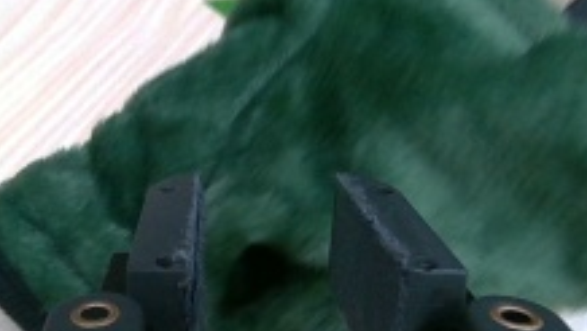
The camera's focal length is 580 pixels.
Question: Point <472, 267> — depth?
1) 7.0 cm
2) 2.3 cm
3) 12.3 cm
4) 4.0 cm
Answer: 3

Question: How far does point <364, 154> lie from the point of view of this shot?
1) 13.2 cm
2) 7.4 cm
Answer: 1

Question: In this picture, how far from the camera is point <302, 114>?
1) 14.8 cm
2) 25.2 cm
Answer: 1

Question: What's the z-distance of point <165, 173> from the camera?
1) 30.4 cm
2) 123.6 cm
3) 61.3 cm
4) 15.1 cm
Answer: 4

